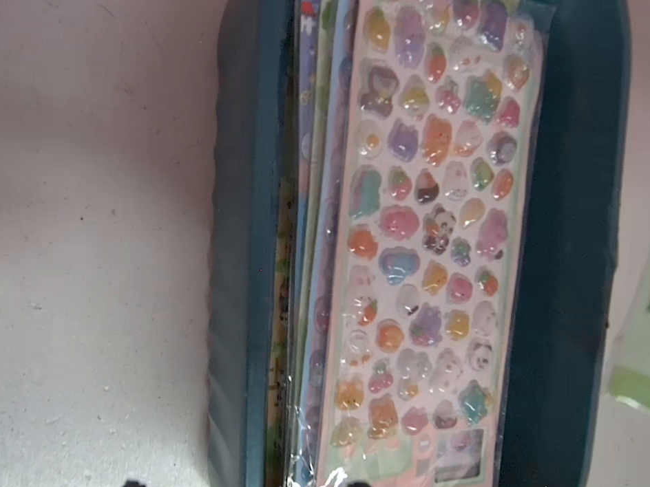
[request] So how much further back is the stickers located at 423,218 than the point at 27,155, then?
Options: 9.6 inches | 2.2 inches | 4.6 inches | 20.1 inches
[reply] 2.2 inches
[request] Who's closer to the camera, the point at 404,422 or the point at 304,351?
Options: the point at 404,422 | the point at 304,351
[reply] the point at 304,351
[request] What distance is the point at 594,160 from the camera at?
Options: 4.5 inches | 15.9 inches | 2.4 inches | 8.4 inches
[reply] 8.4 inches
[request] Can you tell how far the point at 510,153 is from the camera?
Options: 8.4 inches | 4.8 inches | 14.8 inches | 25.9 inches
[reply] 8.4 inches
